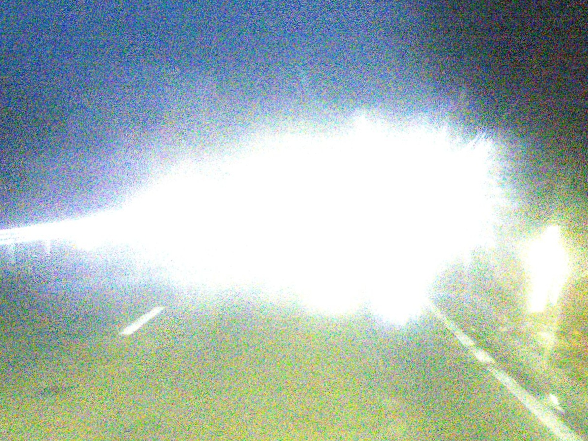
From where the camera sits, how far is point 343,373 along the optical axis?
13.2m

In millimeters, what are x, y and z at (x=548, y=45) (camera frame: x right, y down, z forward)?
(4159, -2854, 27522)

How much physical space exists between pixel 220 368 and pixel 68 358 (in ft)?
4.99

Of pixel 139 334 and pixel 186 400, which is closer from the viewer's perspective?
pixel 186 400

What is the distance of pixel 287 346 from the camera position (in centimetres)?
1608

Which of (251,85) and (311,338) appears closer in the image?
(311,338)

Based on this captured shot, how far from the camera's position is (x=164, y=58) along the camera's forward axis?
62472 millimetres

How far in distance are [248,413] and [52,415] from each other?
51.5 inches

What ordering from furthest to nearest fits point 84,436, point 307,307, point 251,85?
point 251,85 > point 307,307 > point 84,436

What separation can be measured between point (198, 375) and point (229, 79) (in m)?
49.8

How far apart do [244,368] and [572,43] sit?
13940mm

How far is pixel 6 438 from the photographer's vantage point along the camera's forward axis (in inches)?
393

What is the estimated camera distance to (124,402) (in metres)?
11.6

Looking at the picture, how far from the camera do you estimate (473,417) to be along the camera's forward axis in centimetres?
1087

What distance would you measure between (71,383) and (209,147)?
49703 mm

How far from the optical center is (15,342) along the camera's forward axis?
1587 cm

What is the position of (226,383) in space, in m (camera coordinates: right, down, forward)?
(-0.51, 1.23, 12.80)

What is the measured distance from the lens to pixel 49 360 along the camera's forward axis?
14.4 metres

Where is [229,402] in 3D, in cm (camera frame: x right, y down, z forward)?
(-44, 123, 1147)

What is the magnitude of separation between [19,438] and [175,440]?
92cm

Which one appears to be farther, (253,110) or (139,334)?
(253,110)

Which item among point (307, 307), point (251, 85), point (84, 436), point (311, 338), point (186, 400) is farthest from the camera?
point (251, 85)

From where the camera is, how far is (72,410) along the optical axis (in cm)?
1095
